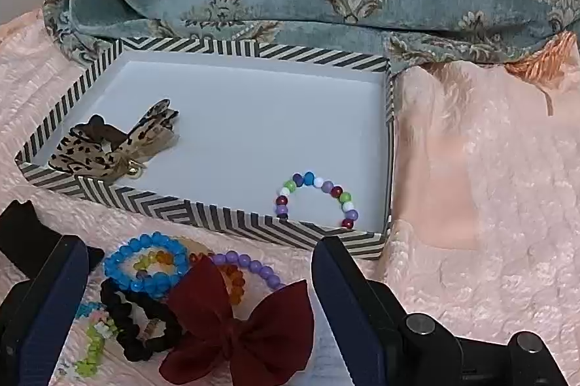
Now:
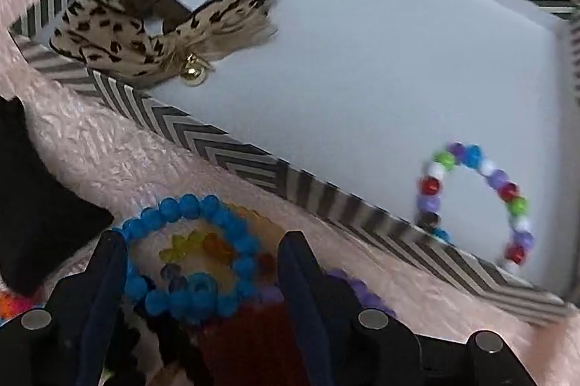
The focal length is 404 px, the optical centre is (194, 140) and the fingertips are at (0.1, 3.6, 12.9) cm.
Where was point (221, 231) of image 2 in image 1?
[165, 248]
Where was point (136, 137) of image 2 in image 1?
[107, 213]
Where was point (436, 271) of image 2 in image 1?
[291, 241]
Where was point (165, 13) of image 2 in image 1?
[111, 138]
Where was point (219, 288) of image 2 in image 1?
[168, 275]
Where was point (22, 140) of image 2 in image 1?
[39, 225]
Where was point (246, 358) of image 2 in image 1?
[188, 294]
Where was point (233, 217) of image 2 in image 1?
[171, 240]
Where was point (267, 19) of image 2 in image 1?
[172, 131]
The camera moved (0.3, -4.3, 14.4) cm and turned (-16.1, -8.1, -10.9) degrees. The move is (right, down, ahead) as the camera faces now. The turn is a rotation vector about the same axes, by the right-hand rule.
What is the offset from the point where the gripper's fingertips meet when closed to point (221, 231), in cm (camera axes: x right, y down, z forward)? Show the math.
In image 1: (165, 248)
Lens distortion: small
Without the rotation = (165, 248) rotated by (16.1, 8.1, 10.9) degrees = (214, 131)
Parallax in y = 131 - 231 = -100 px
Pixels from centre = 131 - 140 = -9 px
Depth = (focal length × move down - pixels from centre × move ahead) / parallax = (404 × (-4.3) - (-9) × 14.4) / (-100) = (-1737.2 - (-129.6)) / (-100) = -1607.6 / (-100) = 16.1 cm
Right of the camera = (x - centre x) × depth / focal length = (221 - 194) × 16.1 / 404 = 1.1 cm
Down from the camera = (y - centre y) × depth / focal length = (231 - 140) × 16.1 / 404 = 3.6 cm
Offset = (right, down, depth) - fingertips = (1.1, 3.6, 16.1) - (0.1, 3.6, 12.9) = (1.0, 0.0, 3.2) cm
Would the fingertips close on that exact spot? no
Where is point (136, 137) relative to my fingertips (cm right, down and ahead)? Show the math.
In image 1: (107, 213)
Lens distortion: too large to triangulate
Depth ≈ 20.6 cm
Right of the camera = (x - centre x) × depth / focal length = (136 - 194) × 20.6 / 404 = -3.0 cm
Down from the camera = (y - centre y) × depth / focal length = (137 - 140) × 20.6 / 404 = -0.2 cm
Offset = (right, down, depth) - fingertips = (-3.0, -0.2, 20.6) - (0.1, 3.6, 12.9) = (-3.1, -3.8, 7.7) cm
Would the fingertips close on that exact spot? no
